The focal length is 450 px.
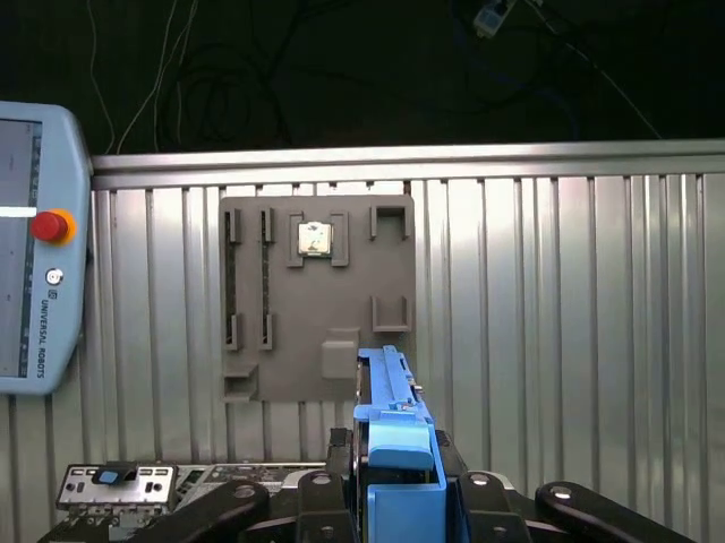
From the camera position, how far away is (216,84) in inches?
51.26

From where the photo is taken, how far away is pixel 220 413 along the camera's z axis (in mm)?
485

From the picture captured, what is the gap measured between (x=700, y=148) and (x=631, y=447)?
33.5cm

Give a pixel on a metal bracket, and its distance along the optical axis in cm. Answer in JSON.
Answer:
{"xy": [113, 481], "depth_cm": 34.3}

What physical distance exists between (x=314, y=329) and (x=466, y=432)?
0.655 ft

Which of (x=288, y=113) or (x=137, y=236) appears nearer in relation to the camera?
(x=137, y=236)

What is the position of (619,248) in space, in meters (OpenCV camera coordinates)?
(0.279, -0.032, 0.484)

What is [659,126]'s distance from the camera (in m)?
1.31

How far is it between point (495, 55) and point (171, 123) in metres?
0.97

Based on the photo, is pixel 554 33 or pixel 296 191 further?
pixel 554 33

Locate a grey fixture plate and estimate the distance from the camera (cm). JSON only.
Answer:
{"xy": [318, 300], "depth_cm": 47.4}

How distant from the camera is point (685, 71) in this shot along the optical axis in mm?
1308

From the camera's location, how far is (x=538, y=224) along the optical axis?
1.587 ft

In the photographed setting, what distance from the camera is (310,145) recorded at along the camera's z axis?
1.31 metres

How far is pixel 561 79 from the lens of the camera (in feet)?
4.28

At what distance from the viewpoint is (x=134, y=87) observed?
1.30m

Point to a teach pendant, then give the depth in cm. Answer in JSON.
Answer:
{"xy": [33, 249], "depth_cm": 44.8}

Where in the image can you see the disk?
[391,406]

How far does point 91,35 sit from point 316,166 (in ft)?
4.12

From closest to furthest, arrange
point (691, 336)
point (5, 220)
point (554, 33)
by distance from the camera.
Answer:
1. point (5, 220)
2. point (691, 336)
3. point (554, 33)

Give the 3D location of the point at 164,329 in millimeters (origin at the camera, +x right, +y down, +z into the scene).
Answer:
(-215, 57, 484)
